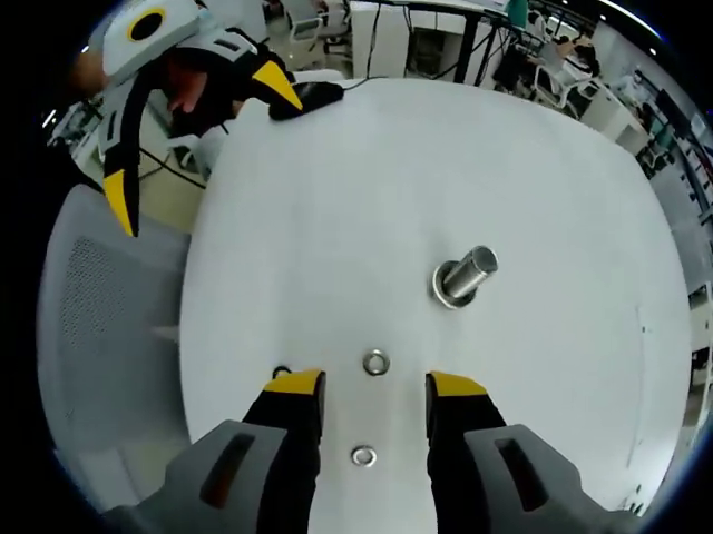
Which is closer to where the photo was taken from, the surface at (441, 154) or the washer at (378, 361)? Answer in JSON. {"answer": "washer at (378, 361)"}
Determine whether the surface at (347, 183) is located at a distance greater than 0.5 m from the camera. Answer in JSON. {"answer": false}
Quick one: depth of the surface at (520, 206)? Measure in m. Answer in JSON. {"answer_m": 0.207}
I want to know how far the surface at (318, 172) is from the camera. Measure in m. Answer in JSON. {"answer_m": 0.223}
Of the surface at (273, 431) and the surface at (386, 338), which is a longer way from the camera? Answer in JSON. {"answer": "surface at (386, 338)"}
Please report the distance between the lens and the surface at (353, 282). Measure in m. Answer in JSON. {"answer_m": 0.183}
